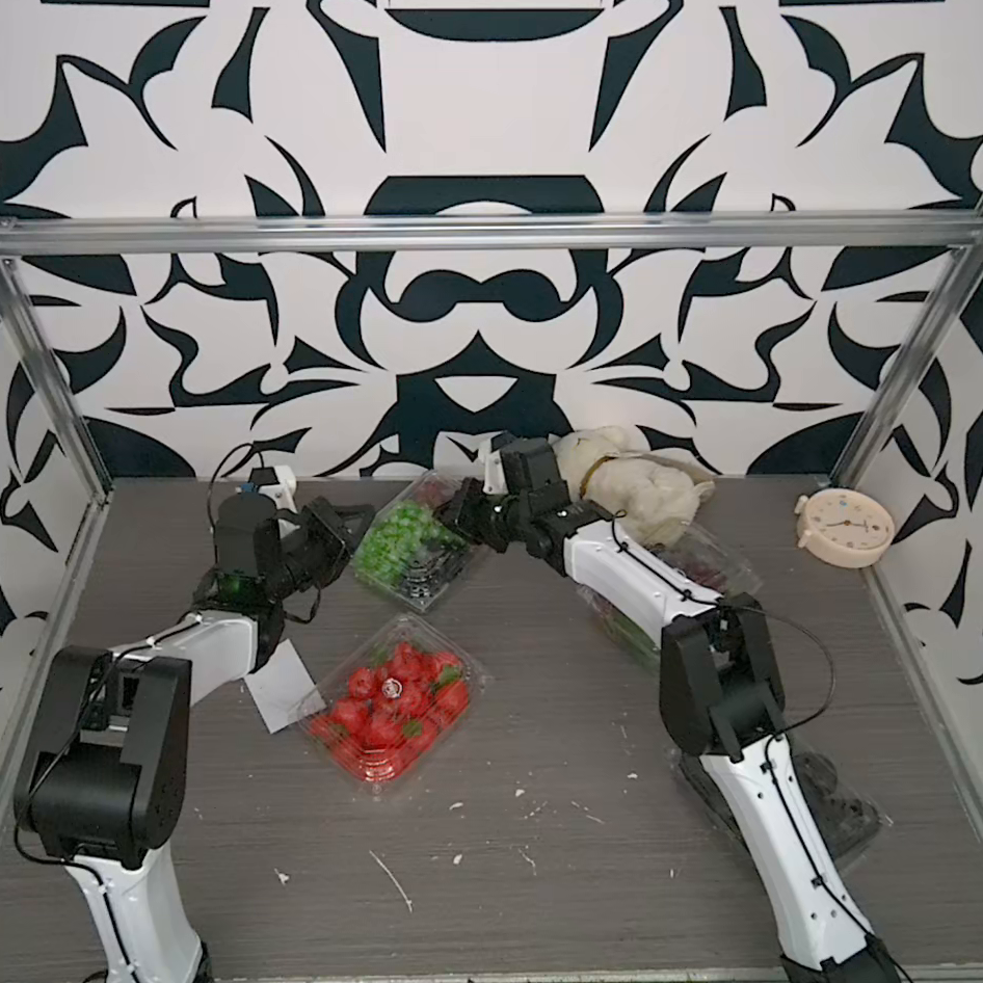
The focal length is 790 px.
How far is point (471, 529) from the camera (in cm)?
97.7
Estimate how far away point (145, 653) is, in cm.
57.4
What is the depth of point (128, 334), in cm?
107.0
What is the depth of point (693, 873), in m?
0.86
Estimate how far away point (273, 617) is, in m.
0.77
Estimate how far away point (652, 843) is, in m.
0.88
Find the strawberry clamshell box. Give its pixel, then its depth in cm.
(412, 691), 91.4 cm
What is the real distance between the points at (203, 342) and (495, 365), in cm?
40.6
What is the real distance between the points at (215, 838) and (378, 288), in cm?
70.4
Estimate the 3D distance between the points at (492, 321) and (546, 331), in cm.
7.7
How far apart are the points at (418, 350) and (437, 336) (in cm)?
3.6
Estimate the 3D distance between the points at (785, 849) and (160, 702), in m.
0.53
